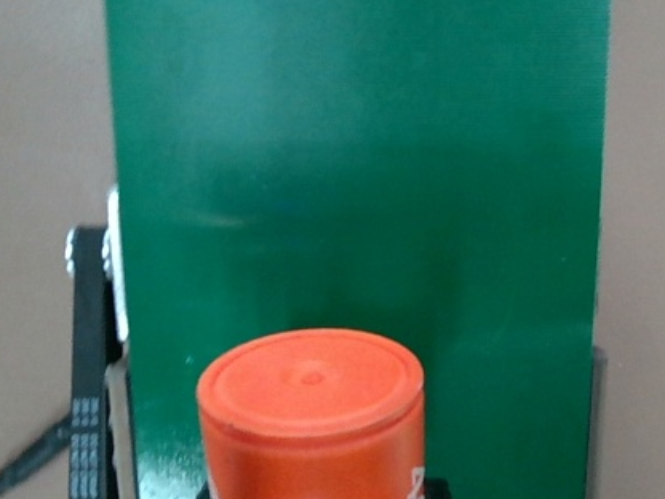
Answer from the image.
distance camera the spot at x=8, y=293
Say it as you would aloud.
Two hundred fifty-nine millimetres
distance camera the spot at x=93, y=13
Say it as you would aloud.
Two hundred forty-eight millimetres
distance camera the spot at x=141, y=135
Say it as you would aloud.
One hundred eighty-six millimetres
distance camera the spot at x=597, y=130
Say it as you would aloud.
One hundred eighty-six millimetres
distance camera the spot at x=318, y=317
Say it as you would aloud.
One hundred ninety-four millimetres
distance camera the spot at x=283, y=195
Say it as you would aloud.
One hundred eighty-nine millimetres
